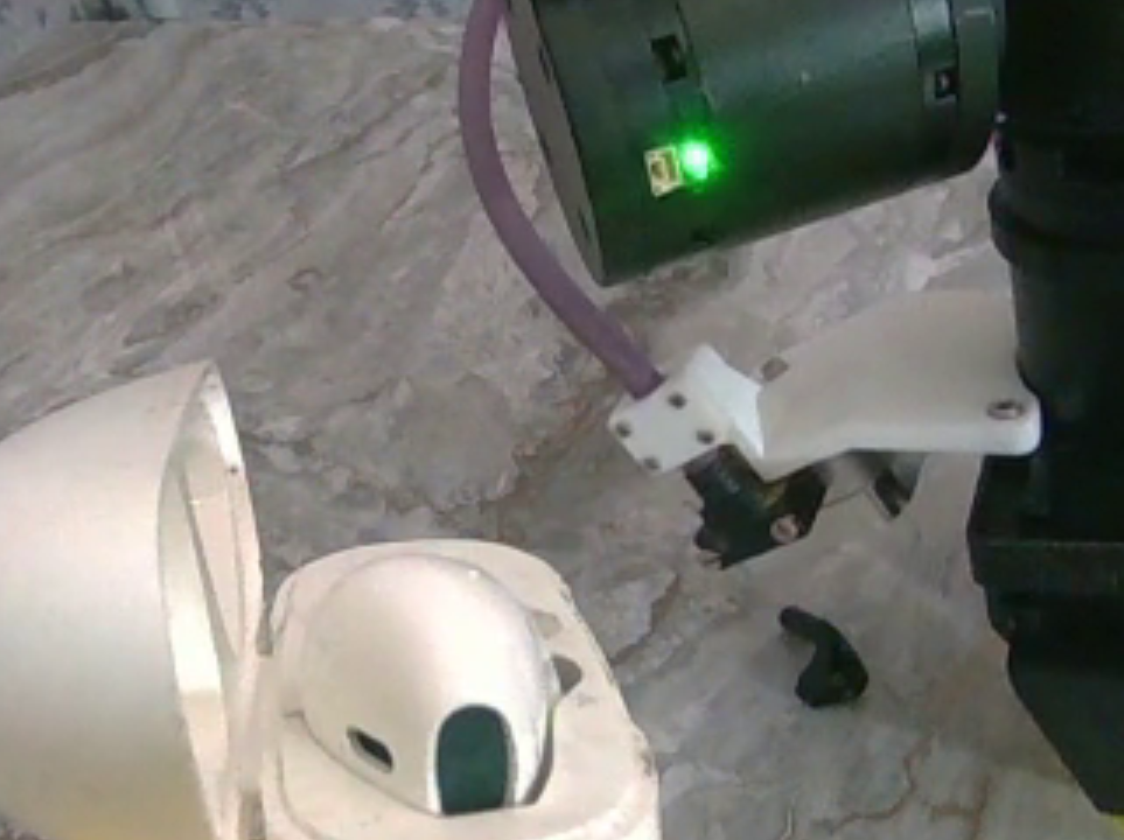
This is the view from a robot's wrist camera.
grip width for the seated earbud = 0.6 inches
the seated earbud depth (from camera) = 2.5 inches
